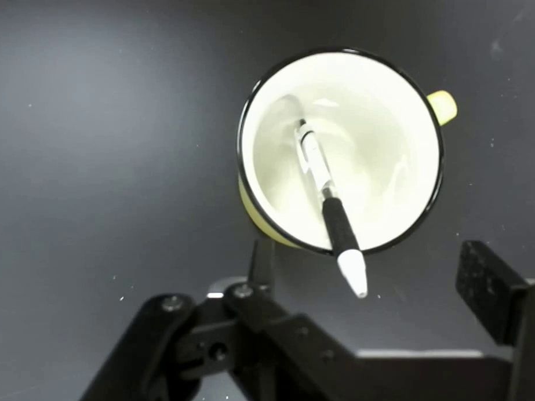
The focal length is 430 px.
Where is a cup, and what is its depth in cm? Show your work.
Location: (375, 119)
Opposite edges: (238, 129), (441, 173)
Apparent span = sqrt((441 - 238)**2 + (173 - 129)**2) = 208 px
Physical span ~ 9.5 cm
Depth = focal length * physical span / apparent span = 430 * 9.5 / 208 = 19.6 cm
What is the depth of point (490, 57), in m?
0.310
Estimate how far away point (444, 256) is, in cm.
28.7
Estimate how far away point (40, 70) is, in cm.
25.4
